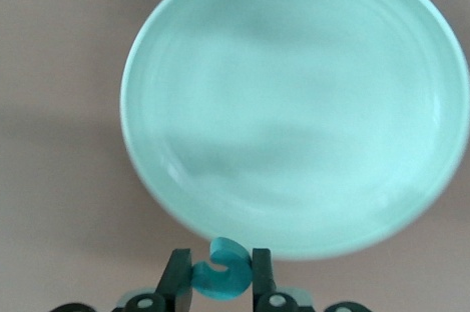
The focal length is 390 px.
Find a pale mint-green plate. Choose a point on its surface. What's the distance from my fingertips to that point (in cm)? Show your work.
Where the fingertips would meet: at (220, 270), depth: about 16.4 cm
Pale mint-green plate: at (296, 87), depth: about 23.3 cm
Ahead = object depth - fingertip depth = 23.3 - 16.4 = 6.9 cm
Right of the fingertips: about 4.1 cm
Down from the fingertips: about -8.4 cm
Straight-line distance = sqrt(ahead^2 + right^2 + down^2) = sqrt(6.9^2 + 4.1^2 + (-8.4)^2) = 11.6 cm
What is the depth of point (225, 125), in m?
0.248
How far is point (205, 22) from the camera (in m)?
0.215
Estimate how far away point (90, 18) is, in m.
0.228
